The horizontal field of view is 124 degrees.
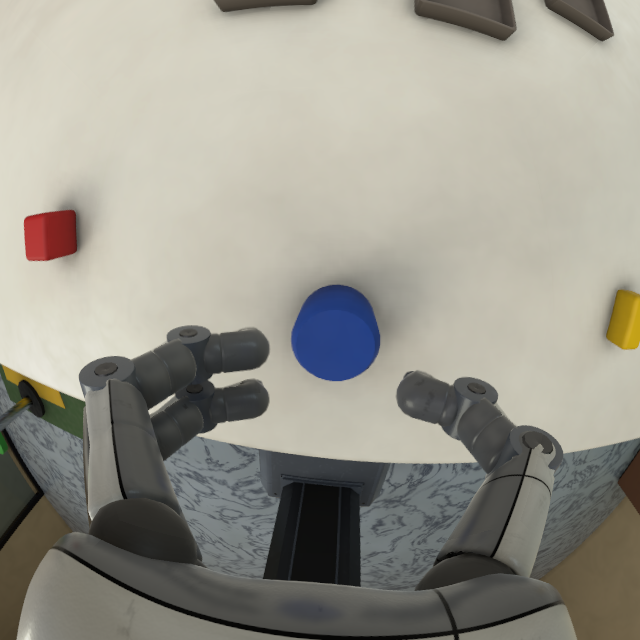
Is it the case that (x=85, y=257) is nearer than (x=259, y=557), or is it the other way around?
(x=85, y=257)

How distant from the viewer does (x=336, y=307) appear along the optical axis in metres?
0.157

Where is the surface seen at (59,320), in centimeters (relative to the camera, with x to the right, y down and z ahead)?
(-27.1, 0.1, 22.5)

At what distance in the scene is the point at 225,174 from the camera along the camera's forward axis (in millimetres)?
173

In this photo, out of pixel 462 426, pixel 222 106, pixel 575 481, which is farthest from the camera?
pixel 575 481

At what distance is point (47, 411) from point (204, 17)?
235.9 cm

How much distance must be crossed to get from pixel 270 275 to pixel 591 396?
13.21 inches

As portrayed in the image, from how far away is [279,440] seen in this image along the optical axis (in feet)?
0.805

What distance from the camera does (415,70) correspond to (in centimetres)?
13.9

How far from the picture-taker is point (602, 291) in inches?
6.89

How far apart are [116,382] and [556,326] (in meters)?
0.278

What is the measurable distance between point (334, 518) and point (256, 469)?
631mm

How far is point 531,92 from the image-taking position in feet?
0.429

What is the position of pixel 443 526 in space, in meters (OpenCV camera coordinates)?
(0.761, 1.273, 1.410)

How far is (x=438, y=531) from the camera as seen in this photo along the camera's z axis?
1.432 metres

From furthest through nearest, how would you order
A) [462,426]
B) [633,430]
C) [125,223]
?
[633,430] > [125,223] > [462,426]

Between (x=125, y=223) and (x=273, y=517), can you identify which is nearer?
(x=125, y=223)

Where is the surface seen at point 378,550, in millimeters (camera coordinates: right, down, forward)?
(390, 1536, 1535)

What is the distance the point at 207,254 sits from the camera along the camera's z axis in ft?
0.634

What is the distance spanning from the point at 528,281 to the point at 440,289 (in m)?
0.073

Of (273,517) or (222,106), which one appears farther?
(273,517)

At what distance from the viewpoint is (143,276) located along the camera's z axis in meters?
0.202

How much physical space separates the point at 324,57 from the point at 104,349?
0.991 feet
